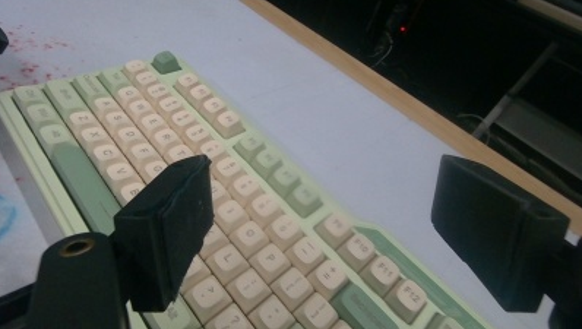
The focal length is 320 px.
**Question:** I'd like the distance from the camera to point (x=383, y=165). In cm, please.
**Answer:** 31.0 centimeters

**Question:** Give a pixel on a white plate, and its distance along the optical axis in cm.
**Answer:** white plate not found

**Question:** Find any key rows and give the pixel.
**Answer:** (x=230, y=231)

